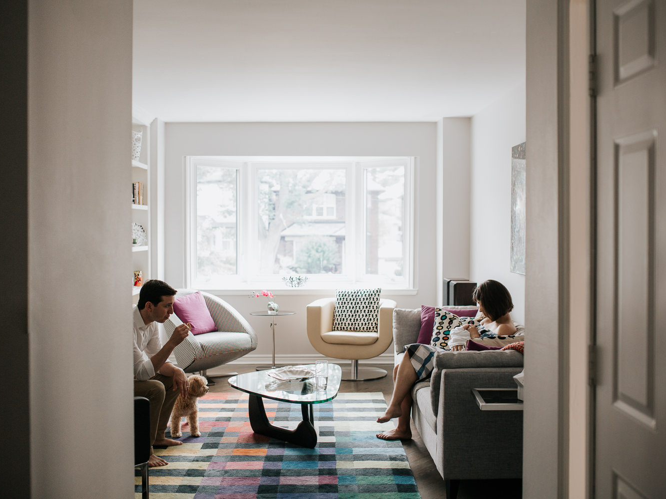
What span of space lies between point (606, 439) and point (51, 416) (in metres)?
1.34

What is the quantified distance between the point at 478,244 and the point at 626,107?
3.90 metres

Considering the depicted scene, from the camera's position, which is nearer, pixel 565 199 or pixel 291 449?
pixel 565 199

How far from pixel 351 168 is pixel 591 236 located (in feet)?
15.2

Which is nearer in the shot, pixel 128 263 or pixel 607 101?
pixel 607 101

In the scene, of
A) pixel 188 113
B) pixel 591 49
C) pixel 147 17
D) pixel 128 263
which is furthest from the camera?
pixel 188 113

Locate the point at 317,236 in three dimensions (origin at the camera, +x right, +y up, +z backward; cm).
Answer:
(-19, 15, -591)

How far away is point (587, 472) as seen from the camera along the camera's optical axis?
1333mm

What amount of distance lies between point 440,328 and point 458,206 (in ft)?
6.31

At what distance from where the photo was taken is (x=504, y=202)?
4315 mm

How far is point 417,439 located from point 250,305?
273 centimetres

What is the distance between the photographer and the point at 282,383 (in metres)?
3.34

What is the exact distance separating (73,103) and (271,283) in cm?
463

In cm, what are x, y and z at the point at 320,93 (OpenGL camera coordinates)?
(-11, 131, -423)

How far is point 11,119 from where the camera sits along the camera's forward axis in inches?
41.3

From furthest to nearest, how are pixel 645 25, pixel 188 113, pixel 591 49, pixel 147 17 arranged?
pixel 188 113
pixel 147 17
pixel 591 49
pixel 645 25

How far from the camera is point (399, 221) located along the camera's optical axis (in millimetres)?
5765

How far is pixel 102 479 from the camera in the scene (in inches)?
57.2

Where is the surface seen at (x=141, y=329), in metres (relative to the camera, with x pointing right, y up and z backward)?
(-1.13, -0.47, -2.98)

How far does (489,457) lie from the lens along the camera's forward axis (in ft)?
8.05

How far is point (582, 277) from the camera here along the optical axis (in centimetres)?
136

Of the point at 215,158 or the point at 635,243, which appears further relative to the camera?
the point at 215,158

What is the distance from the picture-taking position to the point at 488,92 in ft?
14.0
